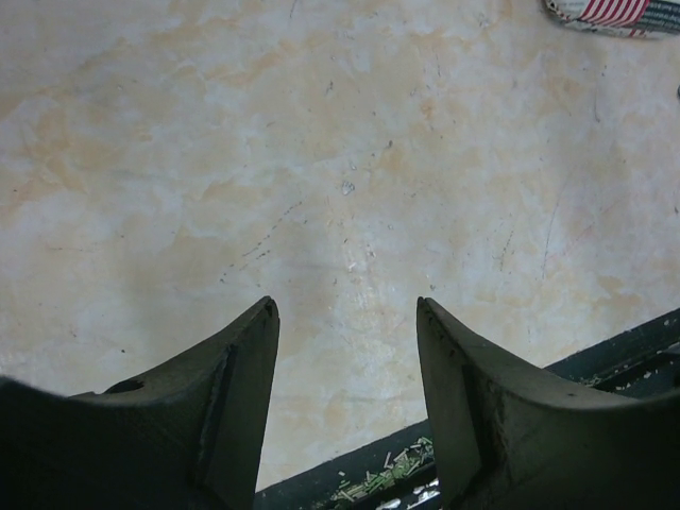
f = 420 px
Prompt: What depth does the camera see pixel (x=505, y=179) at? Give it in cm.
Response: 31.0cm.

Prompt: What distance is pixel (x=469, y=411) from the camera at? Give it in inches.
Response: 3.3in.

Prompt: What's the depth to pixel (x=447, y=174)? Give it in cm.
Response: 29.4cm.

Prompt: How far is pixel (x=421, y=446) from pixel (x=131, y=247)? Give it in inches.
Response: 9.2in.

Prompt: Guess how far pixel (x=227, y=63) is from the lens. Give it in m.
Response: 0.246m.

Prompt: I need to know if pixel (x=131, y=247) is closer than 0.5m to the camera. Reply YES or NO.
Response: YES.

